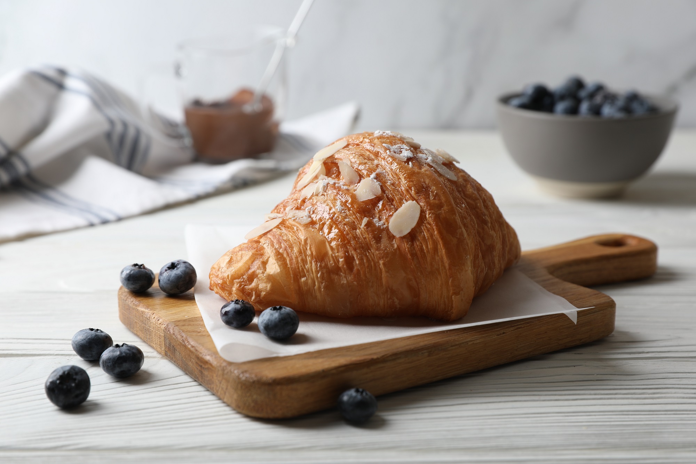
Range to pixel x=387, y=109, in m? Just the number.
0.938
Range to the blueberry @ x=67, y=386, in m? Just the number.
0.419
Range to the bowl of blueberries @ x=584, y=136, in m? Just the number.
0.678
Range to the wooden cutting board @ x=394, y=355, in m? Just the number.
0.433
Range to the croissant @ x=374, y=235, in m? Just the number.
0.465
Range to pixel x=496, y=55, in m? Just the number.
0.908
